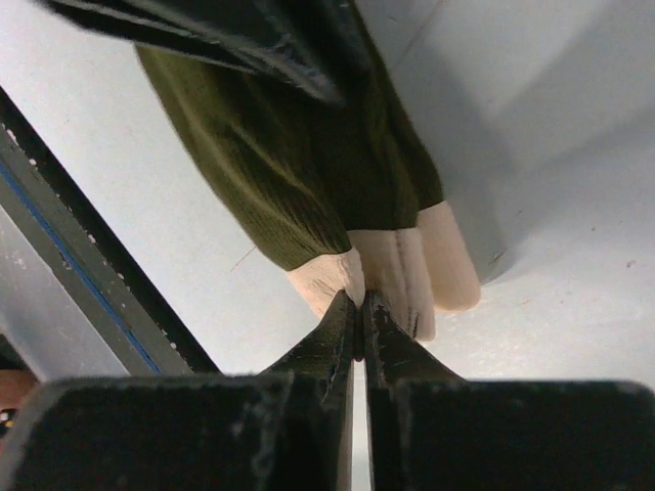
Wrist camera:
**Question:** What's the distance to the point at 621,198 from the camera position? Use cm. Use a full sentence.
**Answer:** The distance from the camera to the point at 621,198 is 11.1 cm.

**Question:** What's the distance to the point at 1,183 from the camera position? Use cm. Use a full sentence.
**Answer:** The distance from the camera to the point at 1,183 is 41.5 cm.

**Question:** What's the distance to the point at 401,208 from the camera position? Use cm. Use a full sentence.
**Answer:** The distance from the camera to the point at 401,208 is 13.5 cm.

